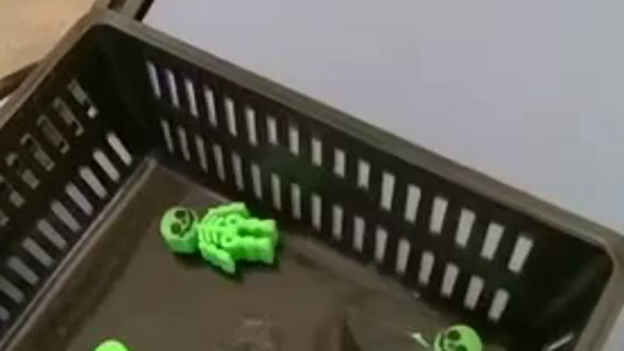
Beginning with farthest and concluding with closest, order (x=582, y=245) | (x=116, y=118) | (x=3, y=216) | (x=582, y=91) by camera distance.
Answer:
(x=582, y=91) → (x=116, y=118) → (x=3, y=216) → (x=582, y=245)

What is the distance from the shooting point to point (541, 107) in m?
0.241

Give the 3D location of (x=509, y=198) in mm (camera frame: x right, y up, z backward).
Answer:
(41, -5, -162)

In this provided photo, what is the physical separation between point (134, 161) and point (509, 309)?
0.122 metres

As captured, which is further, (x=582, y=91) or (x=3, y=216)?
(x=582, y=91)

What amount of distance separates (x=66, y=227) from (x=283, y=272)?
0.068m

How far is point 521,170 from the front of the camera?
0.755 feet

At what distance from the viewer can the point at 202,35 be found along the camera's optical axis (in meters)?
0.272

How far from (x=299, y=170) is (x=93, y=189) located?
7.0 centimetres

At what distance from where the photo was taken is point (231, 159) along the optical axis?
212 mm

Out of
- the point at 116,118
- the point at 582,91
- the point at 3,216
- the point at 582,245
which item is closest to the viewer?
the point at 582,245

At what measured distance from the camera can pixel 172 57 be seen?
19.3 centimetres

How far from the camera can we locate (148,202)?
0.232 m

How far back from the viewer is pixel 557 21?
0.257 m

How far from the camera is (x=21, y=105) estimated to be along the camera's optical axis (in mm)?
193

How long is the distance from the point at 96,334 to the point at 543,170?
0.143m

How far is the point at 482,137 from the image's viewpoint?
0.780 feet

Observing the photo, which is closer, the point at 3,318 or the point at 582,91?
the point at 3,318

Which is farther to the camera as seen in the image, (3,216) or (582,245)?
(3,216)

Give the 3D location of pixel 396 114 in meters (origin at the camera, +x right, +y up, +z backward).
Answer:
(0.027, 0.019, -0.245)

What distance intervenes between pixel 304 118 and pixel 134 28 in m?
0.056

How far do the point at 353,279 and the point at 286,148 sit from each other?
4.5 centimetres

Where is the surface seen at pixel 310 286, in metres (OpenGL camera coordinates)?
(-0.001, -0.032, -0.214)
